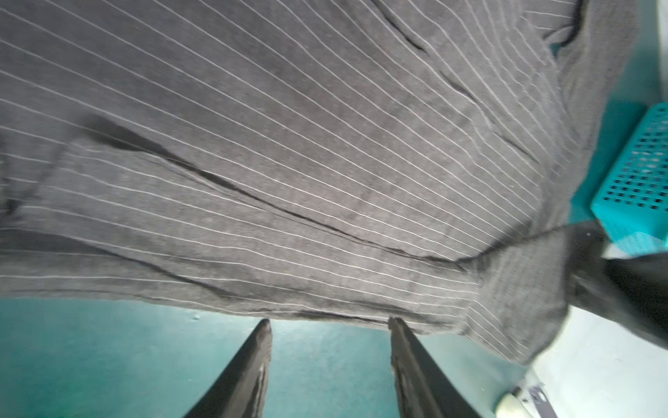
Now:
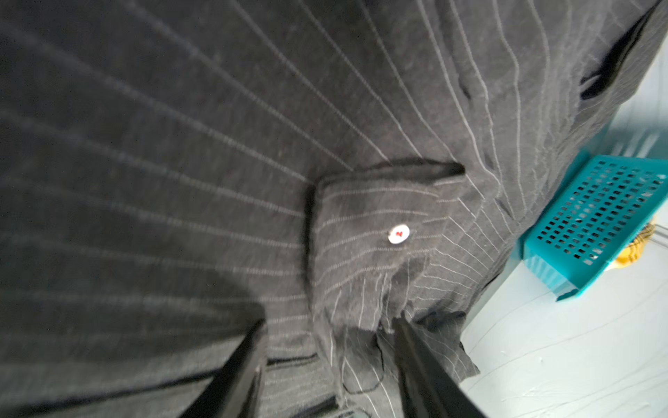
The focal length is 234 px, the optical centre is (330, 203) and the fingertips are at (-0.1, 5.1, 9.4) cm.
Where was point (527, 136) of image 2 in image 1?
[482, 69]
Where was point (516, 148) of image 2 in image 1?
[481, 81]
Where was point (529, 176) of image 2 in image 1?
[517, 108]
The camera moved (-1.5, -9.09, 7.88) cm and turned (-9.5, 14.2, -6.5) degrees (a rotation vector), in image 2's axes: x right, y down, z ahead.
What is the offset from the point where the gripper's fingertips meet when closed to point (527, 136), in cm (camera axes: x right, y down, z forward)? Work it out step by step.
Match in image 1: (482, 69)
Lens distortion: small
Without the rotation = (482, 69) rotated by (9.5, -14.2, 6.5) degrees = (436, 49)
Shift in x = 436 - 527 = -91 px
Pixels from centre = 436 - 330 = 106 px
Depth = (focal length * move right - pixels from centre * move ahead) / shift = (234 * (-1.5) - 106 * 7.88) / (-91) = (-351 - 835.28) / (-91) = -1186.28 / (-91) = 13.0 cm
Right of the camera: about 11.0 cm
Down from the camera: about -3.5 cm
From the fingertips = (right, down, depth) - fingertips = (11.0, -3.5, 13.0) - (-0.1, 5.1, 9.4) = (11.1, -8.6, 3.6) cm
Between the fingers? no
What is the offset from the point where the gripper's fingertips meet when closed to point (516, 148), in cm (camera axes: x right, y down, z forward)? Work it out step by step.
Match in image 1: (481, 81)
Lens distortion: small, but non-square pixels can throw off triangulation
Depth by eye: about 14.2 cm
Right of the camera: about 11.3 cm
Down from the camera: about -3.1 cm
From the fingertips = (right, down, depth) - fingertips = (11.3, -3.1, 14.2) - (-0.1, 5.1, 9.4) = (11.4, -8.2, 4.8) cm
Between the fingers? no
